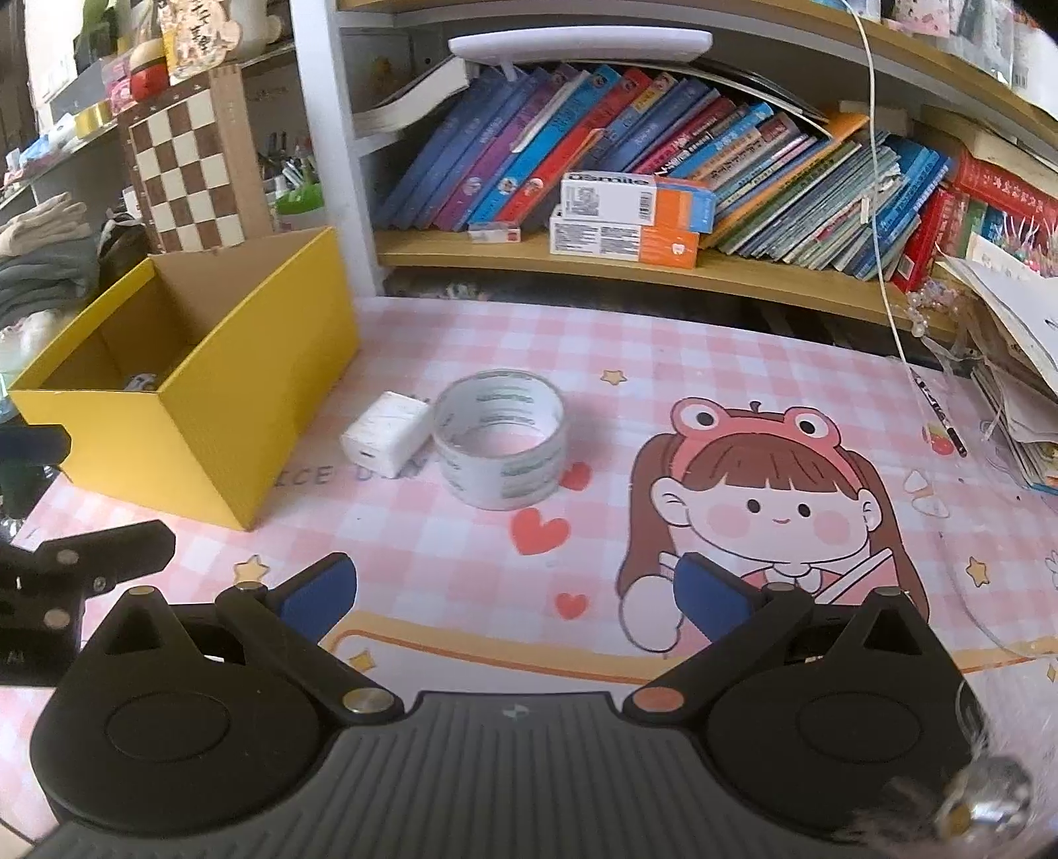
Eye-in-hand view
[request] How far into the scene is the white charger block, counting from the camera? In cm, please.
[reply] around 30.6 cm
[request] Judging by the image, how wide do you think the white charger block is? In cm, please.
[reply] around 6.0 cm
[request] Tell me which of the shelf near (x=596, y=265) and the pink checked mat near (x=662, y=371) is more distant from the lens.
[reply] the shelf
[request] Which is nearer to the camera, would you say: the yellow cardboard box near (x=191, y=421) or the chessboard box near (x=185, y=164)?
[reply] the yellow cardboard box
